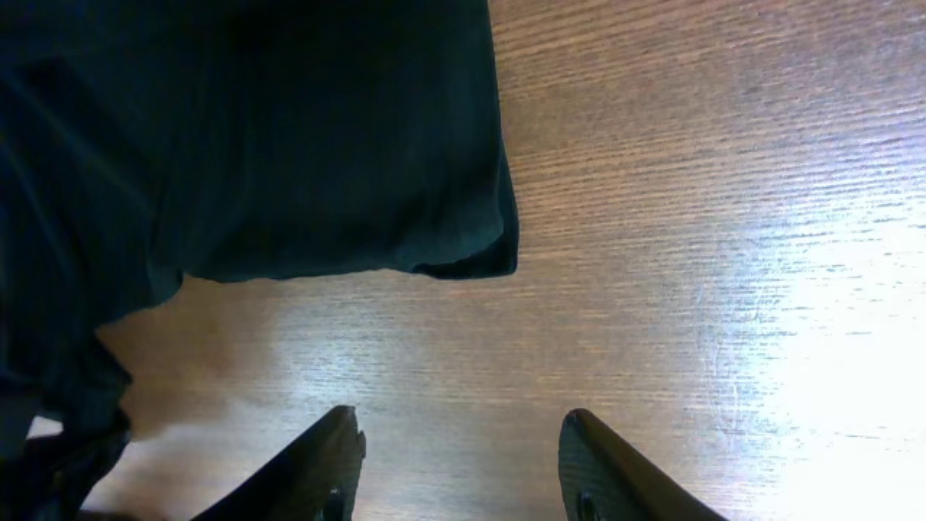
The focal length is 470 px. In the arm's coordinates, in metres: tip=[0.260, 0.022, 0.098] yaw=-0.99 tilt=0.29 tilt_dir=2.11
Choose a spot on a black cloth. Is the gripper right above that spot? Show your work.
Black cloth: at (249, 138)
Going straight down, the gripper lands at: (536, 240)
Offset right in the image ≈ -0.123 m
Offset up in the image ≈ 0.037 m
Image right, in the arm's axes = (cos(yaw), sin(yaw)) = (cos(-0.99), sin(-0.99)) = (0.549, -0.836)
Image up, in the arm's axes = (-sin(yaw), cos(yaw)) = (0.836, 0.549)
Move = offset right × image right + offset up × image up = -0.123 × (0.549, -0.836) + 0.037 × (0.836, 0.549) = (-0.037, 0.123) m
Goal = tip + move = (0.260, 0.022) + (-0.037, 0.123) = (0.223, 0.145) m
Length of the move = √((-0.037)² + 0.123²) = 0.128 m
Lined up (within 0.02 m)? 0.128 ≥ 0.02, so no
